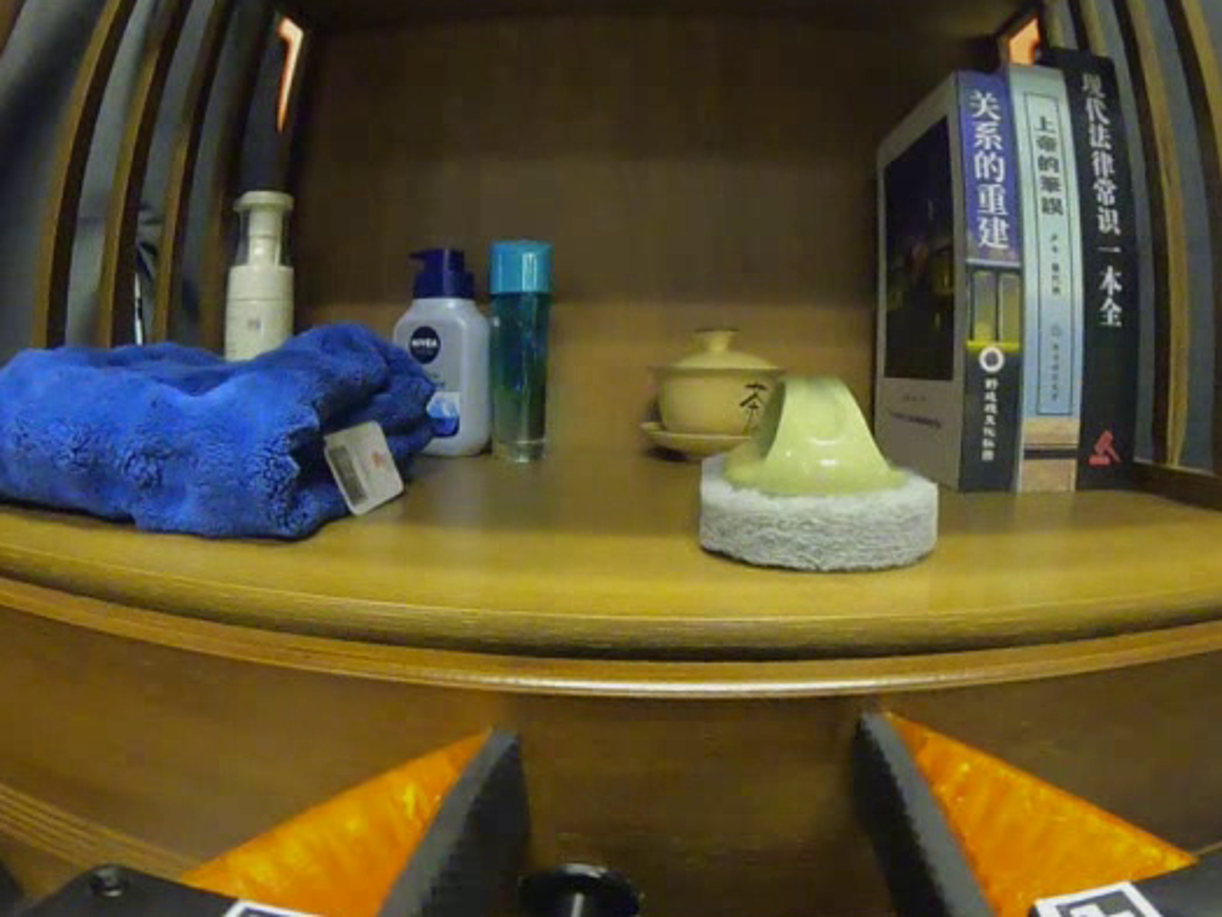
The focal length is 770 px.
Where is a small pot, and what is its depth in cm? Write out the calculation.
Location: (724, 383)
Edge pixels: (659, 384), (780, 378)
Apparent size = sqrt((780 - 659)^2 + (384 - 378)^2) = 121 px
Real size: about 7.2 cm
Depth = focal length * real size / apparent size = 770 * 7.2 / 121 = 45.8 cm
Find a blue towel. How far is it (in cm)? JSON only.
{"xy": [155, 435], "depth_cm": 21.0}
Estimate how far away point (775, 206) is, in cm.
52.7
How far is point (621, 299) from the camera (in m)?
0.535
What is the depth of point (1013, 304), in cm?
34.9
